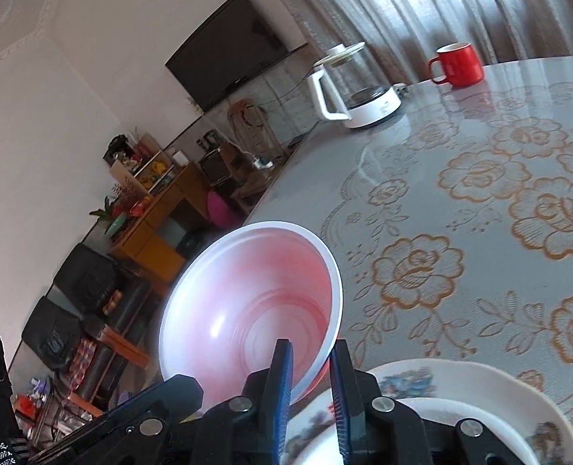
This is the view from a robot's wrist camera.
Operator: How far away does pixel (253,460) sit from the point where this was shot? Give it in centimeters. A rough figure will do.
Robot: roughly 6 cm
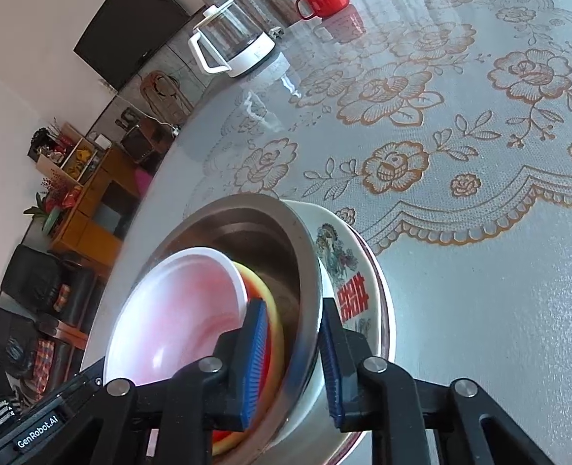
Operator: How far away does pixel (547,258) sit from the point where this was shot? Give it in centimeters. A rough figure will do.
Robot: roughly 12 cm
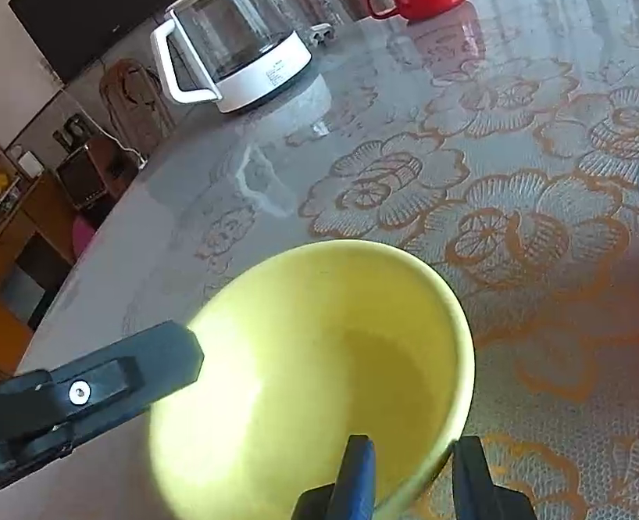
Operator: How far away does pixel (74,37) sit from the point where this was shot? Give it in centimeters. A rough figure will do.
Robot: roughly 194 cm
